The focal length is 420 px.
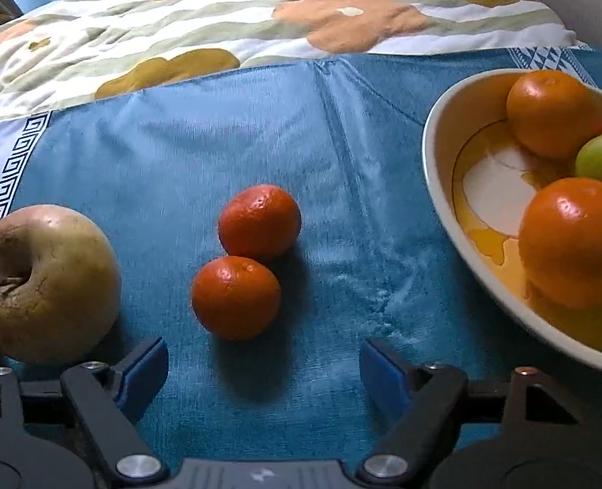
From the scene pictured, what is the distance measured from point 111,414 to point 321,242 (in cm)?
15.0

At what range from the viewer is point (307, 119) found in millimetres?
263

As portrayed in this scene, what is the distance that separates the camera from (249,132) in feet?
0.853

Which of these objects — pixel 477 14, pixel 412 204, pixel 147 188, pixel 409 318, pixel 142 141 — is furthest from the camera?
pixel 477 14

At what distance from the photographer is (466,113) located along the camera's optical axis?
22.7 centimetres

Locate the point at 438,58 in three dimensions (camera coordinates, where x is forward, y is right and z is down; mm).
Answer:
(302, 113, -148)

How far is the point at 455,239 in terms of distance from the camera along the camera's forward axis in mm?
163

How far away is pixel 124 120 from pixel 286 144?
12.7 centimetres

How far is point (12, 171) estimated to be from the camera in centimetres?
26.3

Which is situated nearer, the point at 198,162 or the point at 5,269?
the point at 5,269

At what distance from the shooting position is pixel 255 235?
18.4cm

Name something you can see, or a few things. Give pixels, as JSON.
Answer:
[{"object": "bowl", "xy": [444, 180]}]

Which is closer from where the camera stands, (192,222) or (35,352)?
(35,352)

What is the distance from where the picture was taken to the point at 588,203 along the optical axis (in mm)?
146

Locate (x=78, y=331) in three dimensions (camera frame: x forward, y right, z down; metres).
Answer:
(0.150, -0.089, 0.035)

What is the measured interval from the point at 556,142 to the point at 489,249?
8.1cm

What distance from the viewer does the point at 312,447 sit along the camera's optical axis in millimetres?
152

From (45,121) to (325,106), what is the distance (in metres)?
0.232
